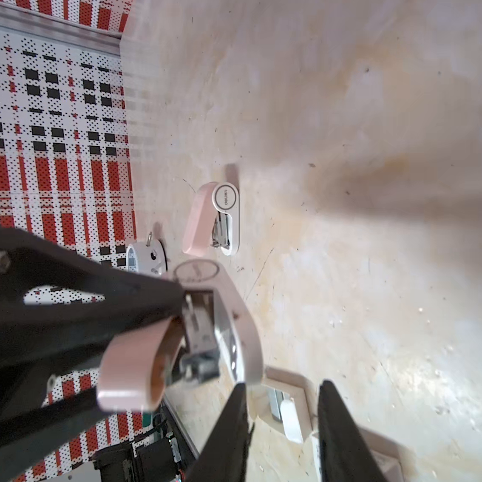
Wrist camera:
Operator: If the camera pans steadily, which direction, right or left, makes the pink lid @ (131, 369) drop out of view soonest?
Robot: right
Operator: In an image editor, if I drag the gripper horizontally until it overlaps the pink lid @ (131, 369), which direction, right or left, do I drag?
Robot: left
